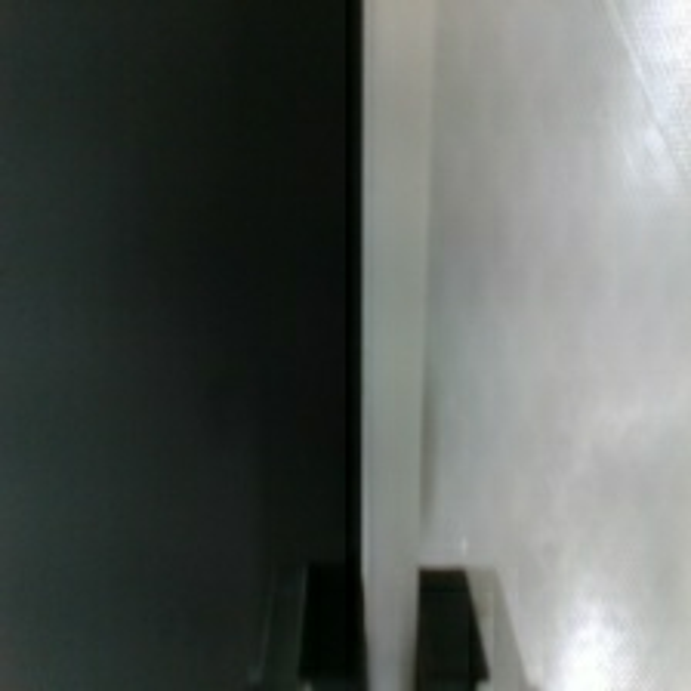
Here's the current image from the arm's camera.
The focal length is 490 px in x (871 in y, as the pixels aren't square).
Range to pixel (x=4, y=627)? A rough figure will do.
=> 124 millimetres
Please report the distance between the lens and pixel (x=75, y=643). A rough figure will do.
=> 124 millimetres
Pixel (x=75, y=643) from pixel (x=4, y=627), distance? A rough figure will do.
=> 18 millimetres
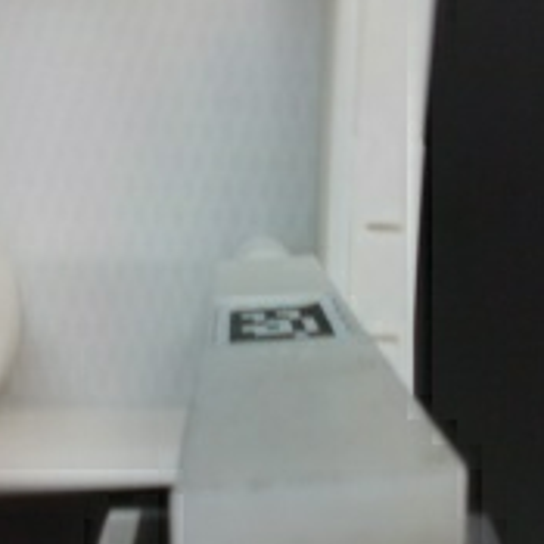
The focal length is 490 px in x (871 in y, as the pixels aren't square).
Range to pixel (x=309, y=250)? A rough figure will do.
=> 175 millimetres
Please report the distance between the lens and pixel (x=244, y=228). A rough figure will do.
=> 174 millimetres
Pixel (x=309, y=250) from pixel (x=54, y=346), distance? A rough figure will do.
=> 92 millimetres
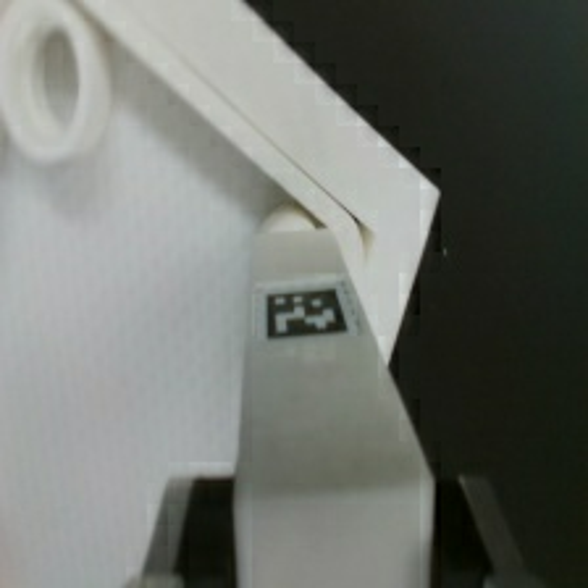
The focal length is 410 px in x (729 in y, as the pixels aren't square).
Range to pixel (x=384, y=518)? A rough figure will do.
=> 68 millimetres
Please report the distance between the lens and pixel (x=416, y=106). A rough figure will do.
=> 192 millimetres
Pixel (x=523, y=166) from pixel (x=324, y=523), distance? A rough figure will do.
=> 178 millimetres
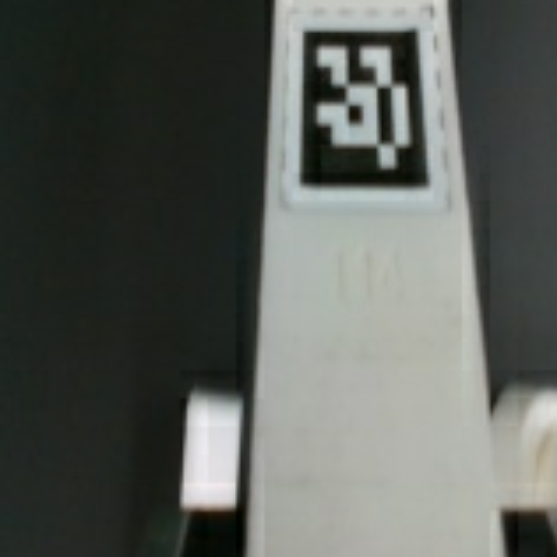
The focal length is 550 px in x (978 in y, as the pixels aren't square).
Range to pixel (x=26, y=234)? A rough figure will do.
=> 241 millimetres
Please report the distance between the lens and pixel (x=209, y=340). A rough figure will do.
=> 245 millimetres
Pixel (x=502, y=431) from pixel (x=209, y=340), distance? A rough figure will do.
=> 130 millimetres
